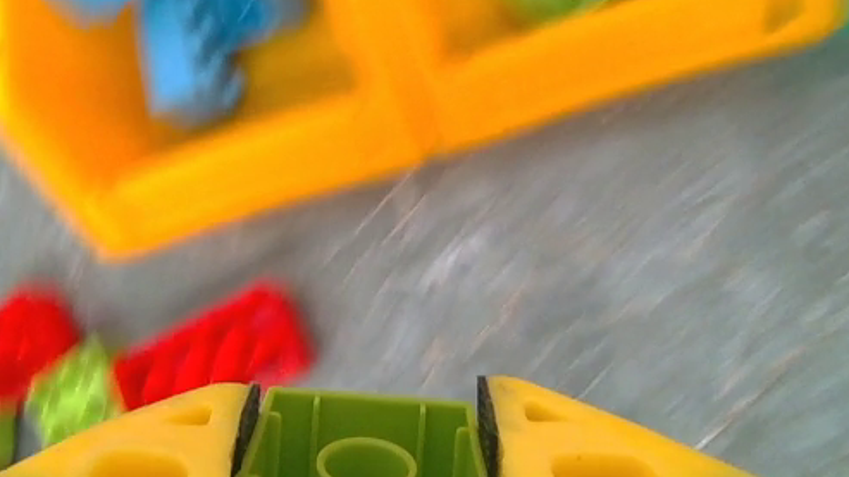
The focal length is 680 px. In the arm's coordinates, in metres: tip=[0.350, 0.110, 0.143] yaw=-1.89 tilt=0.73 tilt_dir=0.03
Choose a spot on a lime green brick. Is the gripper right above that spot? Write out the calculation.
Lime green brick: at (362, 452)
Where the gripper would land: (374, 414)
Error right in the picture ≈ 0.001 m
Error up in the picture ≈ -0.004 m
Picture right, in the arm's axes = (cos(yaw), sin(yaw)) = (cos(-1.89), sin(-1.89)) = (-0.314, -0.949)
Picture up, in the arm's axes = (-sin(yaw), cos(yaw)) = (0.949, -0.314)
Move = error right × picture right + error up × picture up = 0.001 × (-0.314, -0.949) + (-0.004) × (0.949, -0.314) = (-0.004, 0.000) m
New position = tip + move = (0.350, 0.110) + (-0.004, 0.000) = (0.346, 0.110) m
Length of the move = √((-0.004)² + 0.000²) = 0.004 m
Lined up (within 0.02 m)? 0.004 < 0.02, so yes
